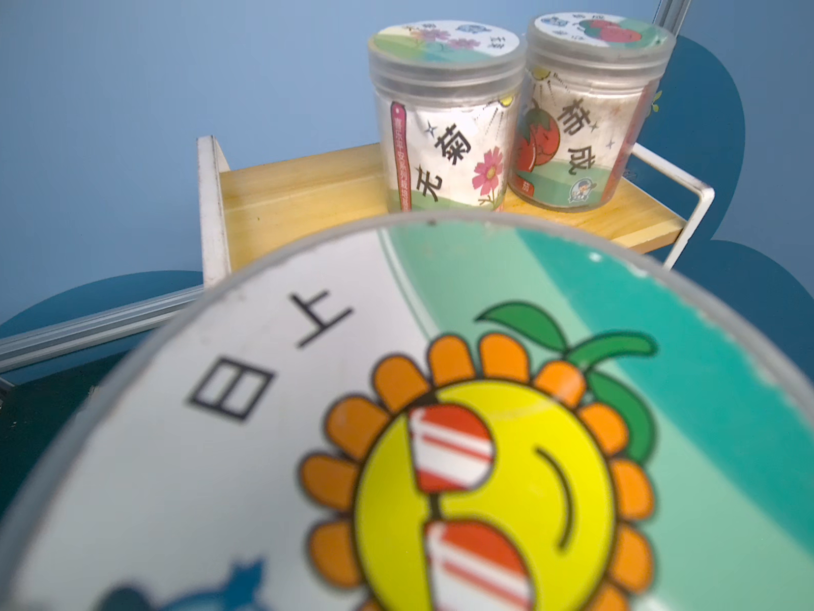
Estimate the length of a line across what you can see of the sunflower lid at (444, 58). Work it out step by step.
True size ≈ 7.5 cm
Edge pixels: (369, 58), (524, 58)
Apparent size = 524 - 369 = 155 px
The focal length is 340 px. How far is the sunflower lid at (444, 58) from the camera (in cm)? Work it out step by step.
Depth = focal length * true size / apparent size = 340 * 7.5 / 155 = 16.5 cm
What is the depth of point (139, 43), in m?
0.347
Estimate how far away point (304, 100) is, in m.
0.443
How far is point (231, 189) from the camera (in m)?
0.237
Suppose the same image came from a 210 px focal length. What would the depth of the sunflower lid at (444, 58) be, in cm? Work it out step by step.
Depth = focal length * true size / apparent size = 210 * 7.5 / 155 = 10.2 cm
